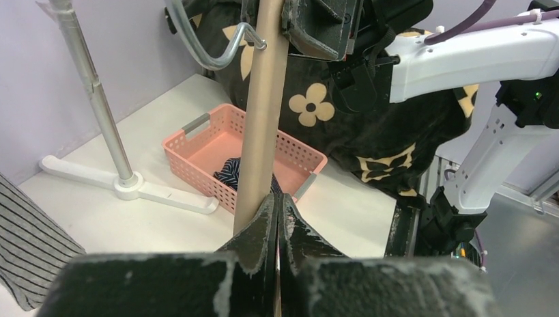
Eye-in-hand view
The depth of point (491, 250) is 0.631 meters.
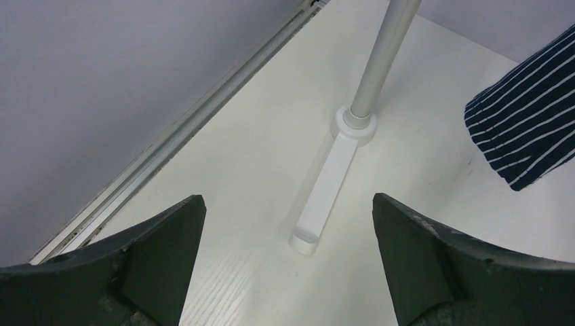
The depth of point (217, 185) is 0.358 meters.
